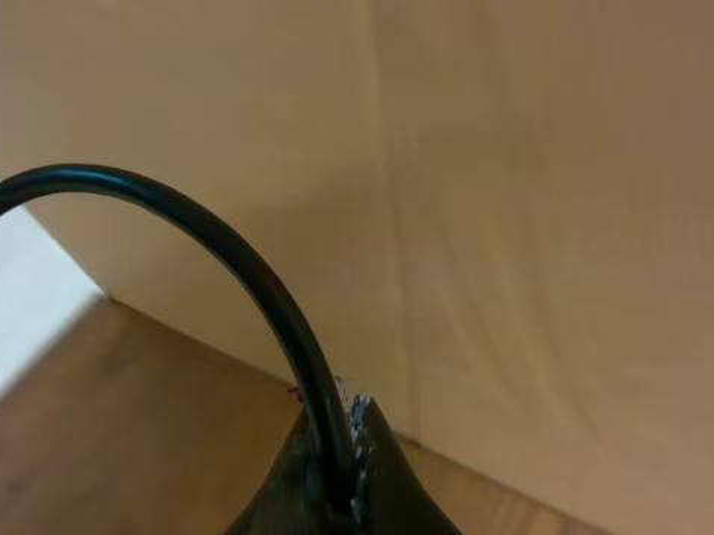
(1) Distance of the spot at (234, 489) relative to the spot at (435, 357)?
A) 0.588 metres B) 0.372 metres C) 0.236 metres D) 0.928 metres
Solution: C
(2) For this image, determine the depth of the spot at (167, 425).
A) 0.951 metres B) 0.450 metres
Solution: B
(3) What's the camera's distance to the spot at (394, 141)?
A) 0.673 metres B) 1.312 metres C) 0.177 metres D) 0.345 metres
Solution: C
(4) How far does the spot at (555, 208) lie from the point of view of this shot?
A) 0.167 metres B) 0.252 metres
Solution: A
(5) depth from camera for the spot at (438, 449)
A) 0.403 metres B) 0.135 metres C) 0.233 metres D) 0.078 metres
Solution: A
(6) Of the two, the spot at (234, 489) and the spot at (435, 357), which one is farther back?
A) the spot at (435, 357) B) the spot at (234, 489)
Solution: B
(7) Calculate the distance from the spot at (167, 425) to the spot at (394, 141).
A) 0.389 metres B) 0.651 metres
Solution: A
